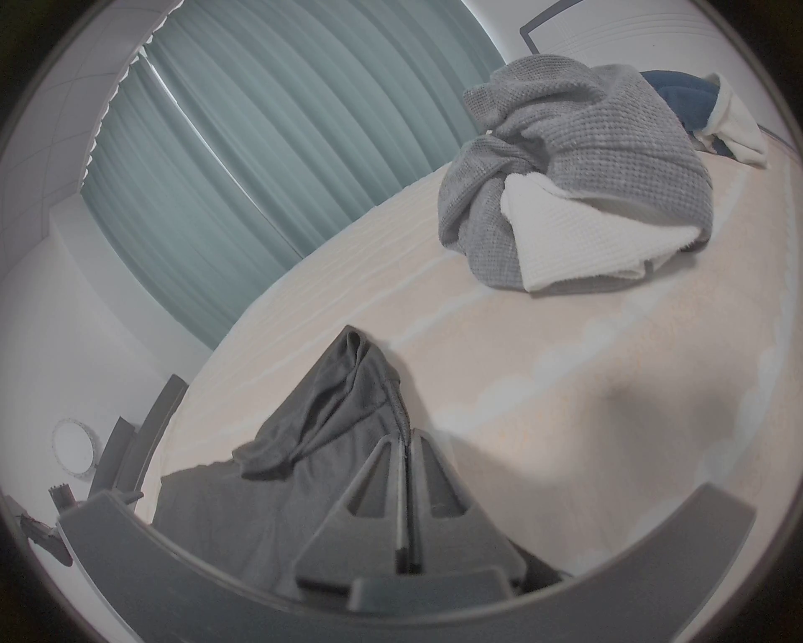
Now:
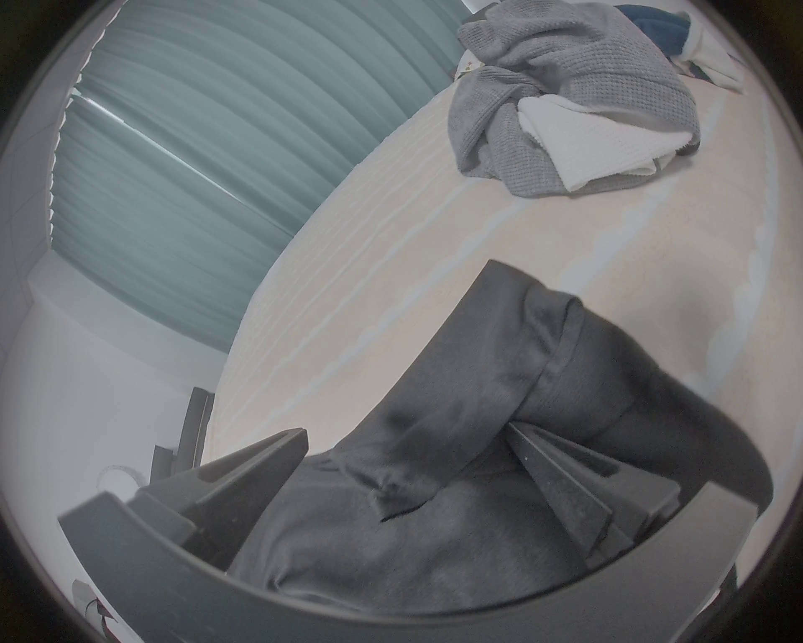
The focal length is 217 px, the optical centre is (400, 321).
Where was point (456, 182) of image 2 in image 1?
[436, 253]
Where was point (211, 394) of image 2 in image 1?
[186, 387]
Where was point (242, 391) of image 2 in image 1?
[207, 398]
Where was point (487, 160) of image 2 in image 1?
[463, 238]
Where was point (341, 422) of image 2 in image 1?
hidden
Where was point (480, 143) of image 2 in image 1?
[463, 218]
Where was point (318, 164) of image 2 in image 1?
[341, 196]
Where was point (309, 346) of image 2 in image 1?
[266, 381]
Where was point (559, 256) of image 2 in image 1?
[492, 368]
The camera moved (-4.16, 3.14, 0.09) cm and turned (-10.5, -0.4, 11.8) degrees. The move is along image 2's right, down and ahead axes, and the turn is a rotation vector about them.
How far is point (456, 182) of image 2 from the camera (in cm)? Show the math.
Same point in image 1: (436, 253)
Lens distortion: too large to triangulate
Depth ≈ 20.7 cm
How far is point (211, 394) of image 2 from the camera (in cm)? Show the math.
Same point in image 1: (186, 387)
Lens distortion: too large to triangulate
Depth ≈ 162.5 cm
